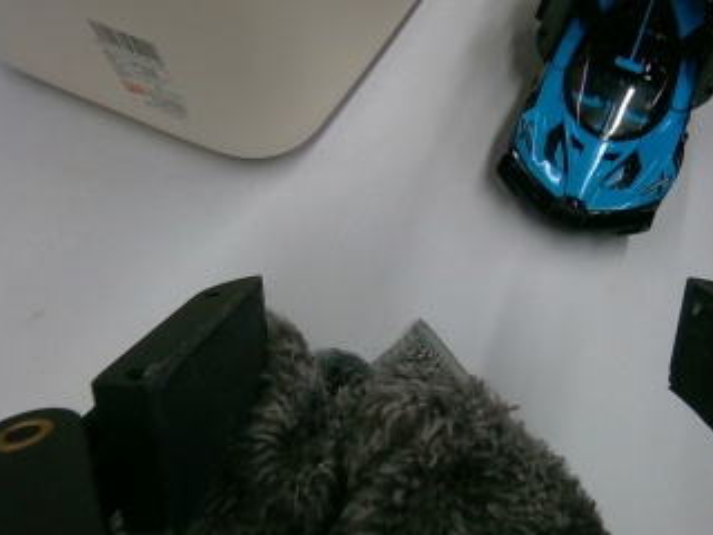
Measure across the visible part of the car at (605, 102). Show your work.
Actual span ≈ 6.7 cm
Edges: (532, 83), (687, 124)
Apparent span = √((687 - 532)² + (124 - 83)²) = 160 px
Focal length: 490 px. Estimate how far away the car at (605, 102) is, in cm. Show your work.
Depth = focal length × actual span / apparent span = 490 × 6.7 / 160 = 20.5 cm
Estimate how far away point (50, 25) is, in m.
0.172
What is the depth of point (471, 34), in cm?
26.3
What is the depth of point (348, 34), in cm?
19.8
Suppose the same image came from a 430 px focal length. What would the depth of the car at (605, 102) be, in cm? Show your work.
Depth = focal length × actual span / apparent span = 430 × 6.7 / 160 = 18.0 cm
